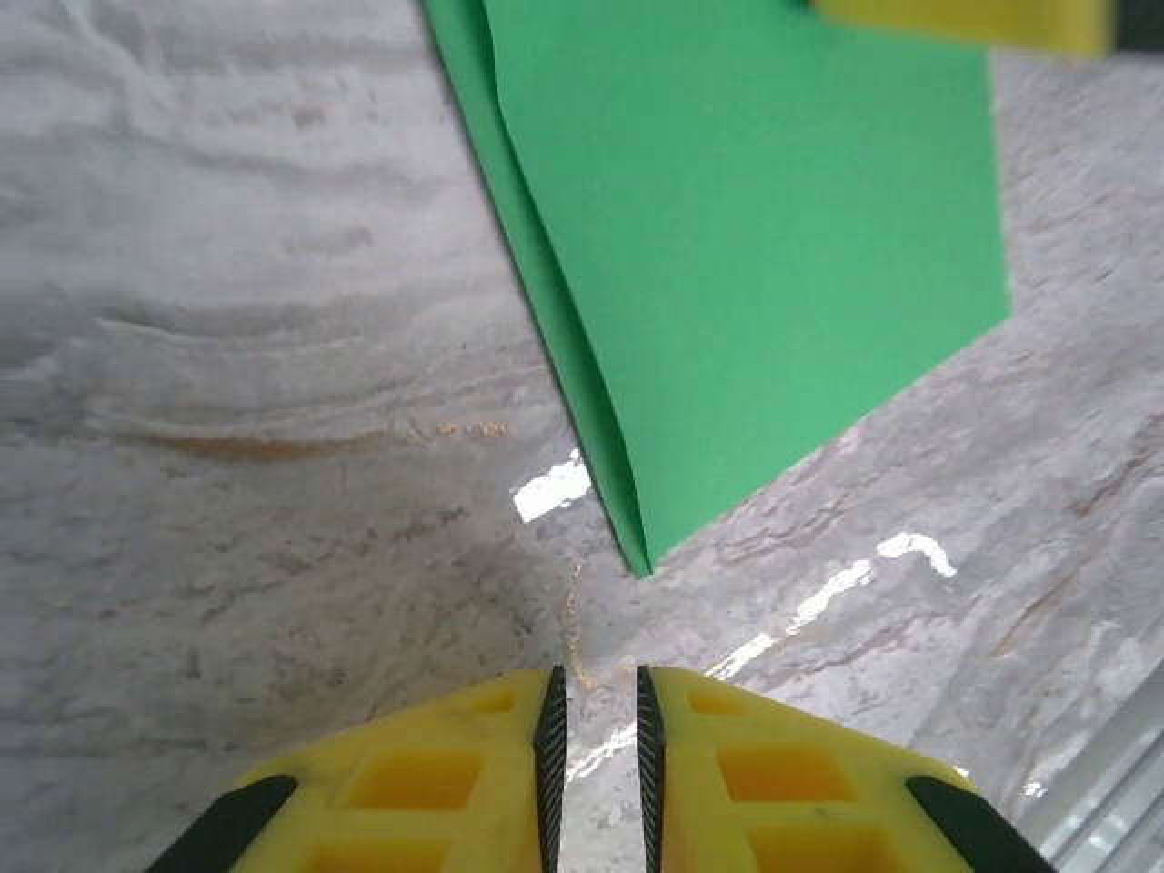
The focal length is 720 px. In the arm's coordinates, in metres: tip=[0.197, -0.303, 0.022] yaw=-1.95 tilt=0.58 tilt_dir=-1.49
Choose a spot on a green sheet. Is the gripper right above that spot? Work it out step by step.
Green sheet: at (746, 190)
Going straight down, the gripper lands at: (561, 668)
Error right in the picture ≈ 0.028 m
Error up in the picture ≈ 0.067 m
Picture right, in the arm's axes = (cos(yaw), sin(yaw)) = (cos(-1.95), sin(-1.95)) = (-0.370, -0.929)
Picture up, in the arm's axes = (-sin(yaw), cos(yaw)) = (0.929, -0.370)
Move = error right * picture right + error up * picture up = 0.028 * (-0.370, -0.929) + 0.067 * (0.929, -0.370) = (0.052, -0.051) m
Target = tip + move = (0.197, -0.303) + (0.052, -0.051) = (0.249, -0.354) m
Length of the move = sqrt(0.052^2 + (-0.051)^2) = 0.073 m
Lined up (within 0.02 m)? 0.073 >= 0.02, so no
